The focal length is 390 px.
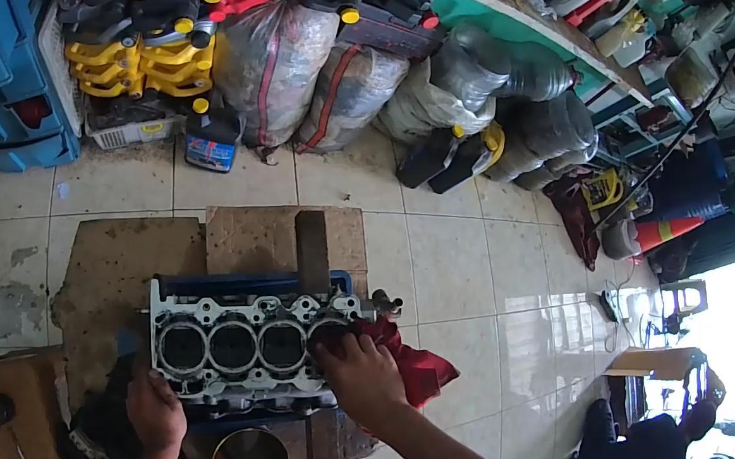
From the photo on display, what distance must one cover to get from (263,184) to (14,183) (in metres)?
0.955

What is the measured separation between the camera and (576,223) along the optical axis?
2.223 metres

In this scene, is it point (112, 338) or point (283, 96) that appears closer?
point (112, 338)

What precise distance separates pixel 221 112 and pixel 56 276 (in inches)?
30.12

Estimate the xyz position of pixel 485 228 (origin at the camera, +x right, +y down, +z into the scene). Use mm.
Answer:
(579, -17, 1847)

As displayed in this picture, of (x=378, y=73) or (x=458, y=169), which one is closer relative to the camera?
(x=378, y=73)

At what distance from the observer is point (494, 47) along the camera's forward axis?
4.662 ft

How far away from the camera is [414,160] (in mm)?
1571

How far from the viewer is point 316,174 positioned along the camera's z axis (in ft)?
4.919

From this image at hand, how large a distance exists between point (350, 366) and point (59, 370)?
67.2 centimetres

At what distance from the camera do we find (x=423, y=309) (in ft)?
5.008

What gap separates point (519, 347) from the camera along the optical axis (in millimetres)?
1789

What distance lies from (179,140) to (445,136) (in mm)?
1029

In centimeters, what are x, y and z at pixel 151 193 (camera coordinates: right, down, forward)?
(-73.2, -14.2, 118.8)

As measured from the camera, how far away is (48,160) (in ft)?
3.255

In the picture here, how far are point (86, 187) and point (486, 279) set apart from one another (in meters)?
1.720

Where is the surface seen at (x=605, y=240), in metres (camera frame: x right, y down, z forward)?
(1.804, 0.018, 2.530)

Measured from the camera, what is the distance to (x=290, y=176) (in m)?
1.446

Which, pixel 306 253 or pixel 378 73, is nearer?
pixel 306 253

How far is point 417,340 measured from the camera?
1.482 m

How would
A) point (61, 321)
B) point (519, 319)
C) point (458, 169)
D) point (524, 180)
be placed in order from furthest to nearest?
point (524, 180) > point (519, 319) > point (458, 169) > point (61, 321)

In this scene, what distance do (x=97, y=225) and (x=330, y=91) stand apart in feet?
2.821

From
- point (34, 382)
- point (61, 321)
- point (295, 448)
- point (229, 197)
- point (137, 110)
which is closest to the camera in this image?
point (34, 382)
